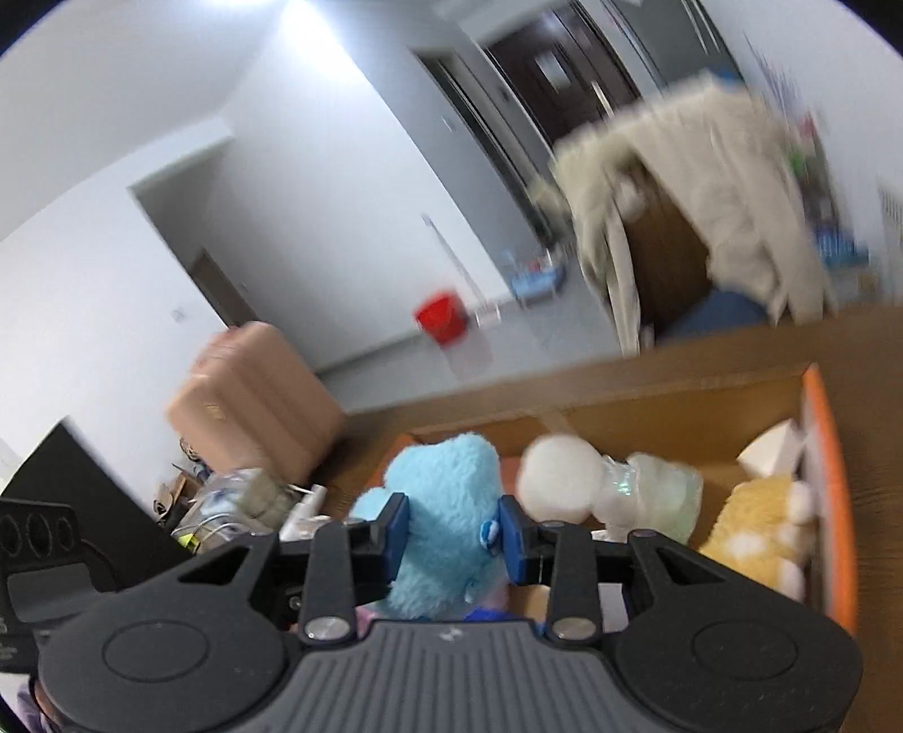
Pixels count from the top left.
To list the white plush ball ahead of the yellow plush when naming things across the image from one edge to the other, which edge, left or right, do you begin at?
left
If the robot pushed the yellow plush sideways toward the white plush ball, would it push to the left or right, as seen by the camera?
left
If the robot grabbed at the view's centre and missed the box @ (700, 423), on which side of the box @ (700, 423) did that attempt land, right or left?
left
